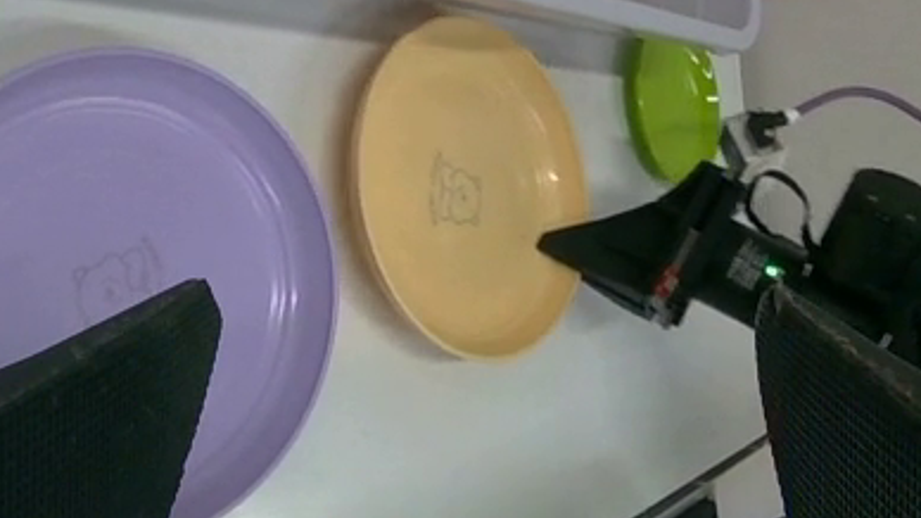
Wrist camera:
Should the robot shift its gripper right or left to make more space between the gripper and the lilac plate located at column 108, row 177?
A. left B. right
B
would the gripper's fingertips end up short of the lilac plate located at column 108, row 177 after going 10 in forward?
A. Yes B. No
B
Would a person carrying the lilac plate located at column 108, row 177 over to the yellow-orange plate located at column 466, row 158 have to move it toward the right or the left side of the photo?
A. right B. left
A
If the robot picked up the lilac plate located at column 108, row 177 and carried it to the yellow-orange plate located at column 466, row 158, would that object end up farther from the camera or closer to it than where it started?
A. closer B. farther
B
